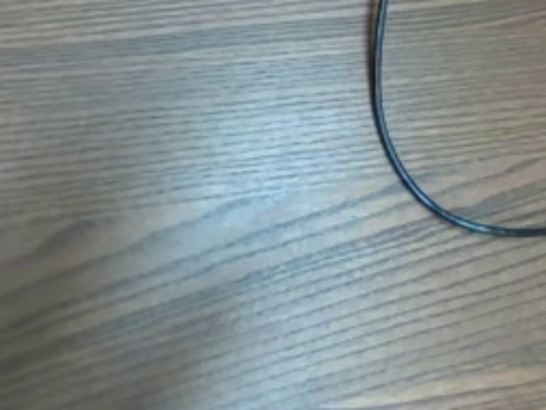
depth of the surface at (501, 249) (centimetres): 40.5
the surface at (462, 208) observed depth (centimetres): 40.3
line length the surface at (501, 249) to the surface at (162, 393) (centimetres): 21.0
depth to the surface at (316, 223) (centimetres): 39.0
